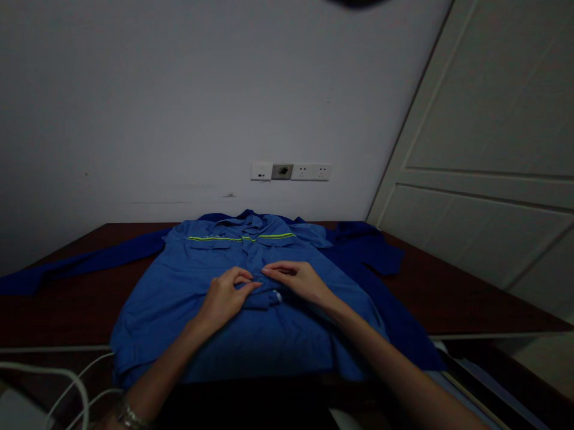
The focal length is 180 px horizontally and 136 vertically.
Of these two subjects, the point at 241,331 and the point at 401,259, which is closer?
the point at 241,331

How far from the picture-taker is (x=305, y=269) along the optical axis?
1.093ft

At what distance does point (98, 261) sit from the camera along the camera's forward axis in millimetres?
388

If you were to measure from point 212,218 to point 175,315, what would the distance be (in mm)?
507

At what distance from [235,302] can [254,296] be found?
0.210 ft

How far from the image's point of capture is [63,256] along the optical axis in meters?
0.426

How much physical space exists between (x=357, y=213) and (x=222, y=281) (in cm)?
83.8

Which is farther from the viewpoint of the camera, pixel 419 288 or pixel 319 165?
pixel 319 165

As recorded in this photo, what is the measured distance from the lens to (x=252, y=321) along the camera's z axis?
0.334m

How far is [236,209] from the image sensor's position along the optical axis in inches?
31.46

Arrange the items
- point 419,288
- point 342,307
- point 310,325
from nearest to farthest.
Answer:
point 342,307
point 310,325
point 419,288

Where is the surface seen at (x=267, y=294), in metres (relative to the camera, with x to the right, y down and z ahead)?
(-0.037, 0.191, 0.341)

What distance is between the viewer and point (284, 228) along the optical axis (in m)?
0.725

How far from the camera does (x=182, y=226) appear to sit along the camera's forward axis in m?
0.625

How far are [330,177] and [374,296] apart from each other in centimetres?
60.3

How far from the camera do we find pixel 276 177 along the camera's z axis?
787 mm

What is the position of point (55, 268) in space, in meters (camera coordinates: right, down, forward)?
(-0.568, 0.181, 0.330)

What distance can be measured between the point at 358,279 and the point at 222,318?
1.201ft

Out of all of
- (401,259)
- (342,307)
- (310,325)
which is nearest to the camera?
(342,307)

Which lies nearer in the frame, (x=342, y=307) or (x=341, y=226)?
(x=342, y=307)

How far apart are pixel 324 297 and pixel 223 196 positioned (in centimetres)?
62.5

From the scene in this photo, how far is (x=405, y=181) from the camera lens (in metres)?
0.835

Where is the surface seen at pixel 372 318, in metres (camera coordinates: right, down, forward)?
(0.147, 0.247, 0.393)
